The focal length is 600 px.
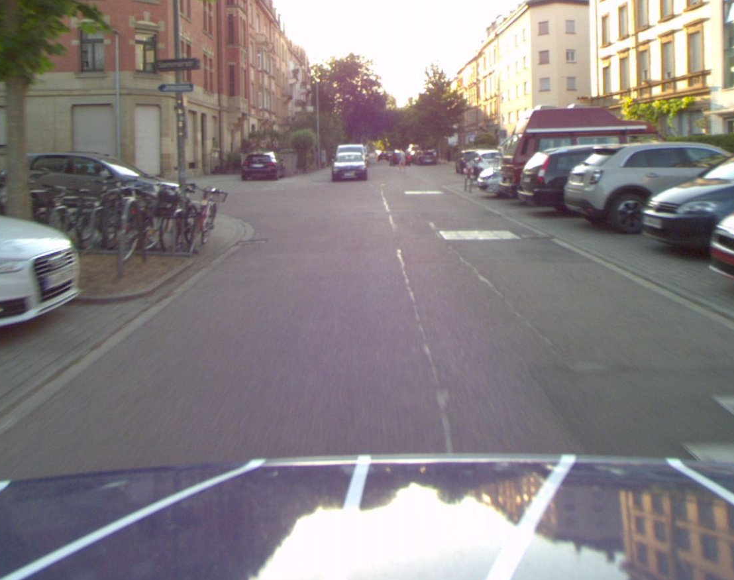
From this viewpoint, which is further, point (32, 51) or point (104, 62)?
point (104, 62)

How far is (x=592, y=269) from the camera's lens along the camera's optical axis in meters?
8.44

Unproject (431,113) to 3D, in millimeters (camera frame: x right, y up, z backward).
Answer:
(6288, 17351, -56933)

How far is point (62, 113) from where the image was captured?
27.0 m

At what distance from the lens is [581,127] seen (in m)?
14.8

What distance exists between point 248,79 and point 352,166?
18347 mm

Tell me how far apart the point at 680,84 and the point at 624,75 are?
7682 mm

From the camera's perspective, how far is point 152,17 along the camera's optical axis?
26959 millimetres

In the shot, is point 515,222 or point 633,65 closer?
point 515,222

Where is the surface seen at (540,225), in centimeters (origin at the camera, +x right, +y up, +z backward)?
(358, 138, -1252)

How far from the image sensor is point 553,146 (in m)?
16.1

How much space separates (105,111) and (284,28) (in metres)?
45.8

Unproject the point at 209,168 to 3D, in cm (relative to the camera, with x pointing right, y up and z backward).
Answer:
(-979, 754, -3629)

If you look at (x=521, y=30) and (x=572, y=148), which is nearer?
(x=572, y=148)

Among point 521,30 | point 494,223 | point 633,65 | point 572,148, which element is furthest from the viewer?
point 521,30

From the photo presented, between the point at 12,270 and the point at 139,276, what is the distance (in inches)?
112

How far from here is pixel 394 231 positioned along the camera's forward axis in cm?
1197

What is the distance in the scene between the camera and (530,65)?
59.8 m

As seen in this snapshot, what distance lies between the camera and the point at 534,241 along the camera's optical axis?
35.4 ft

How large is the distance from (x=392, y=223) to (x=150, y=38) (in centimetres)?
2142

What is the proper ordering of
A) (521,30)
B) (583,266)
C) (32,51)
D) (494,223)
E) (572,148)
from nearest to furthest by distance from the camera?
(32,51) < (583,266) < (494,223) < (572,148) < (521,30)

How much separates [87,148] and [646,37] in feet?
106

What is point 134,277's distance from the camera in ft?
26.0
